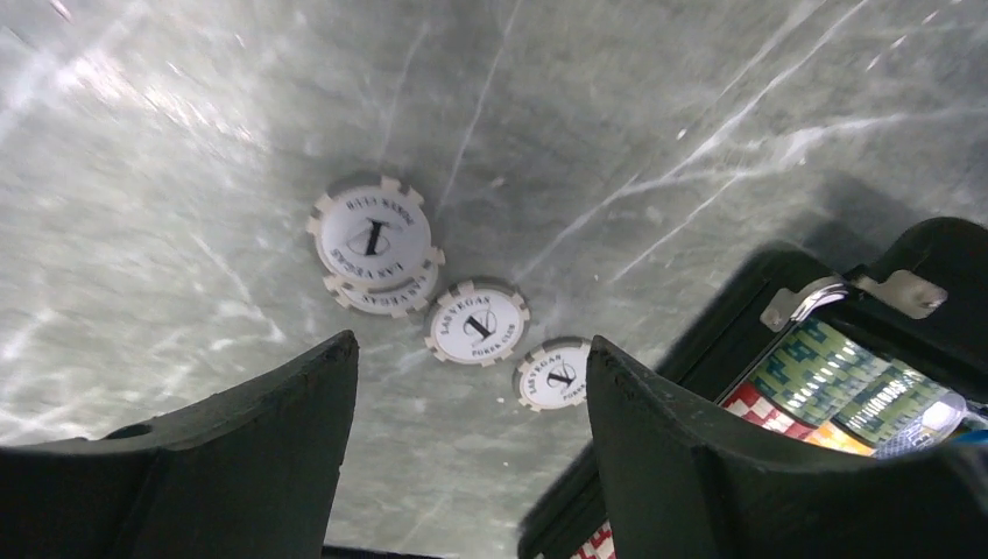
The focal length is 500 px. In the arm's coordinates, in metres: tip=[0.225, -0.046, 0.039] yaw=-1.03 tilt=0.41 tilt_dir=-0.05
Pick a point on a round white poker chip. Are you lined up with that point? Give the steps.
Round white poker chip: pixel (478, 317)
Going straight down, the gripper lands at: (453, 283)
Gap right in the image ≈ 0.009 m
Gap up in the image ≈ -0.015 m
Image right, in the arm's axes = (cos(yaw), sin(yaw)) = (cos(-1.03), sin(-1.03)) = (0.515, -0.857)
Image up, in the arm's axes = (-sin(yaw), cos(yaw)) = (0.857, 0.515)
Move = gap right · image right + gap up · image up = 0.009 · (0.515, -0.857) + (-0.015) · (0.857, 0.515) = (-0.008, -0.015) m
Target = tip + move = (0.225, -0.046) + (-0.008, -0.015) = (0.217, -0.061) m
Length of the move = √((-0.008)² + (-0.015)²) = 0.017 m
Lined up (within 0.02 m)? 0.017 < 0.02, so yes
